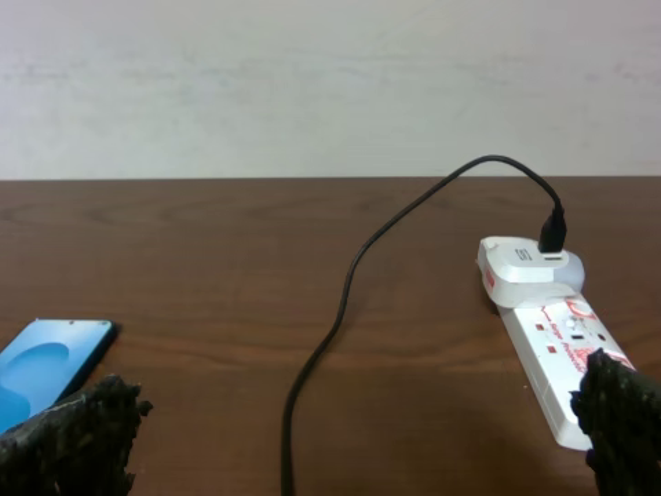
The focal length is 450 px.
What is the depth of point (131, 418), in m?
0.09
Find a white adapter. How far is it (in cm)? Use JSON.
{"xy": [532, 280], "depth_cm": 32.2}
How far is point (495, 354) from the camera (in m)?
0.33
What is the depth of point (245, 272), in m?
0.42
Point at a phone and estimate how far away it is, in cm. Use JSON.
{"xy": [39, 371], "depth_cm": 30.9}
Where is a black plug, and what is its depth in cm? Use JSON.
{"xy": [554, 233], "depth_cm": 33.0}
